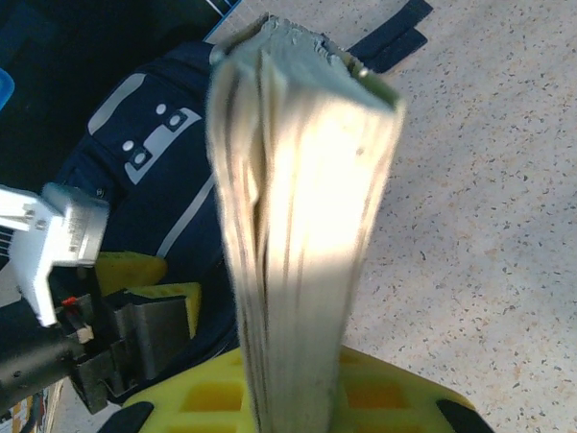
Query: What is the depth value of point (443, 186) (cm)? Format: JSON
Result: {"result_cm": 28.6}
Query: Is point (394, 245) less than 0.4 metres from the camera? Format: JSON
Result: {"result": true}
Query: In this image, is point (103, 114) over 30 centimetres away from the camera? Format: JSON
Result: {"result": true}
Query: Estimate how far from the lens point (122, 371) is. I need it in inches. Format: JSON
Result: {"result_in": 9.1}
